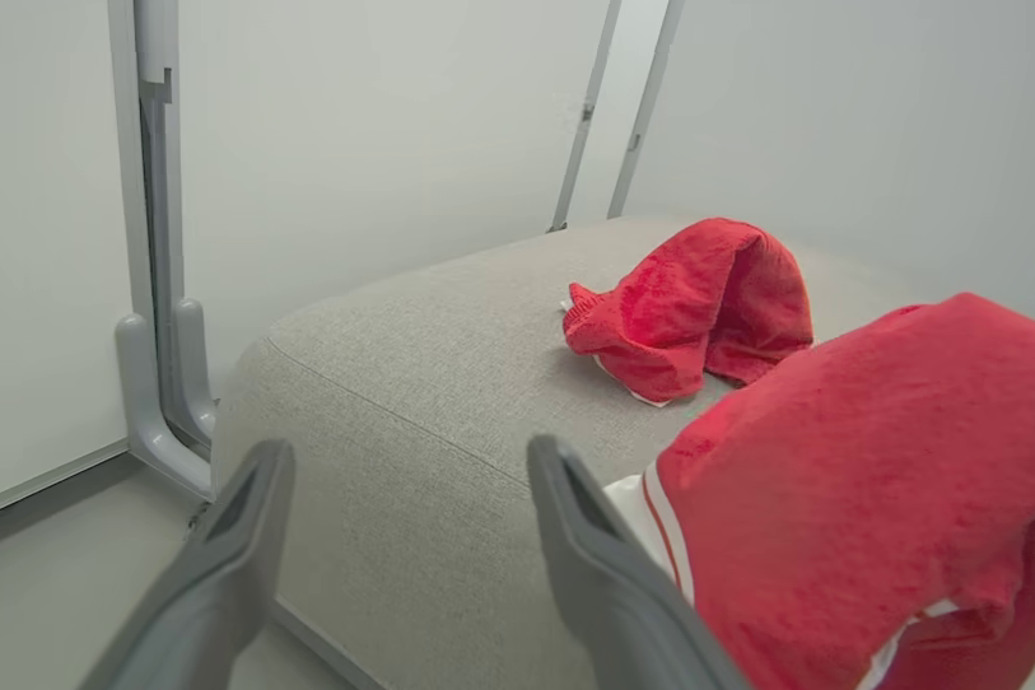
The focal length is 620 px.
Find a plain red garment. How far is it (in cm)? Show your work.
Location: (704, 312)
Edges: (601, 363), (797, 266)
Apparent size = sqrt((797 - 601)^2 + (363 - 266)^2) = 219 px
True size ≈ 15.1 cm
Depth = focal length * true size / apparent size = 620 * 15.1 / 219 = 42.7 cm
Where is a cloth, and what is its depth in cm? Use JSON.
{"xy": [896, 497], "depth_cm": 18.8}
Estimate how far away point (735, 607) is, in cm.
21.3
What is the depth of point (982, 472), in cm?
17.5
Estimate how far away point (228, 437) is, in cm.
54.0
